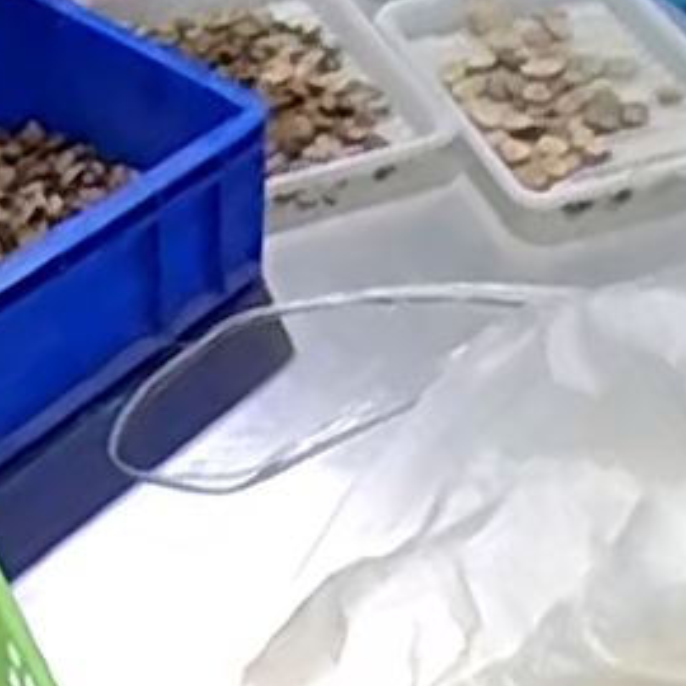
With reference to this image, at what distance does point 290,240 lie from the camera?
1014mm

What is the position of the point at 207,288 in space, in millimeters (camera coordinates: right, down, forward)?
(-80, -32, 928)

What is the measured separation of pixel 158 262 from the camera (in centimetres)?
87.1

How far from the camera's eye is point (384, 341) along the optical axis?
0.904 m

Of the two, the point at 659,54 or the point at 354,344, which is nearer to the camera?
the point at 354,344

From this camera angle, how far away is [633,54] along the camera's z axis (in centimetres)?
110.3

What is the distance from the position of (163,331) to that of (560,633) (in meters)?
0.534

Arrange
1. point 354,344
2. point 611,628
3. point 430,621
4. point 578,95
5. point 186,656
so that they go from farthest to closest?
point 578,95, point 354,344, point 186,656, point 430,621, point 611,628

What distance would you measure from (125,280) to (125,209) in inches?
1.97

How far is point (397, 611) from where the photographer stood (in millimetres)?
557

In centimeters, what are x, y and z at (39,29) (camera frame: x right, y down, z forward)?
(-18.8, -19.5, 98.2)

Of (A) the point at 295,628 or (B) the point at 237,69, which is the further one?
(B) the point at 237,69

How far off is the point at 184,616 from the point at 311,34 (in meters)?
0.479

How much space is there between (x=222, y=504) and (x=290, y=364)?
101 mm

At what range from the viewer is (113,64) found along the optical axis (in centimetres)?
99.2

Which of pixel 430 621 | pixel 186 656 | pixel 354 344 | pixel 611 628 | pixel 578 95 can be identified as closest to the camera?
pixel 611 628

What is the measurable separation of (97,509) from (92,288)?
118 mm

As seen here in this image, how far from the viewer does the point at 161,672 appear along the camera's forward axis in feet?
2.698

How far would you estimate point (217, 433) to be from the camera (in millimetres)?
878

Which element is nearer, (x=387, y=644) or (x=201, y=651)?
(x=387, y=644)

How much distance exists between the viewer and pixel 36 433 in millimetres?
871

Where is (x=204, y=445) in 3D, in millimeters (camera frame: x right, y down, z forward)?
(-77, 57, 870)

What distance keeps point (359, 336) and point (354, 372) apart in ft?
0.094
